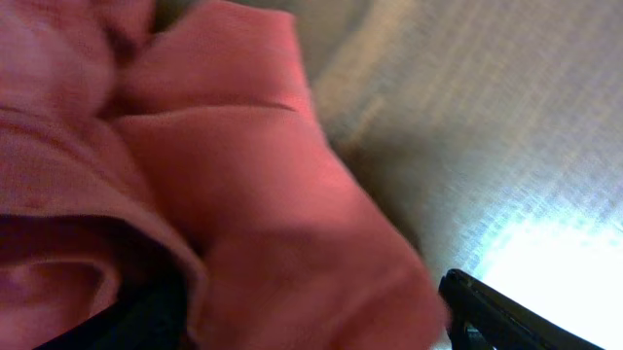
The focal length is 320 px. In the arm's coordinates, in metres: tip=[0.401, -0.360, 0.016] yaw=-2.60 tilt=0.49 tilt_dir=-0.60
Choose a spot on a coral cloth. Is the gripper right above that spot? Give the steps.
Coral cloth: at (163, 141)
Where the gripper would land: (310, 287)
Offset right in the image ≈ -0.044 m
Offset up in the image ≈ 0.043 m
Image right, in the arm's axes = (cos(yaw), sin(yaw)) = (cos(-2.60), sin(-2.60)) = (-0.857, -0.516)
Image up, in the arm's axes = (-sin(yaw), cos(yaw)) = (0.516, -0.857)
Move = offset right × image right + offset up × image up = -0.044 × (-0.857, -0.516) + 0.043 × (0.516, -0.857) = (0.060, -0.014) m
Target = tip + move = (0.401, -0.360) + (0.060, -0.014) = (0.461, -0.374) m
Distance to move = √(0.060² + (-0.014)²) = 0.062 m
Lined up (within 0.02 m)? 0.062 ≥ 0.02, so no
